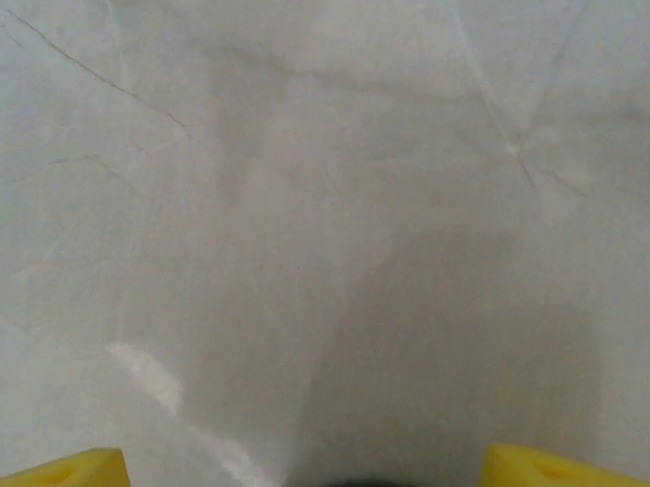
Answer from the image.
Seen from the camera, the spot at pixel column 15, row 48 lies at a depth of 10.4 cm.
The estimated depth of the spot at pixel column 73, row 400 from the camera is 11.3 cm.
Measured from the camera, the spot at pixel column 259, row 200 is 10.0 cm away.
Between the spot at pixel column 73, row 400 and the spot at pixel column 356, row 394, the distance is 6.2 cm.
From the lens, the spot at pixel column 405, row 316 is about 9.9 cm away.
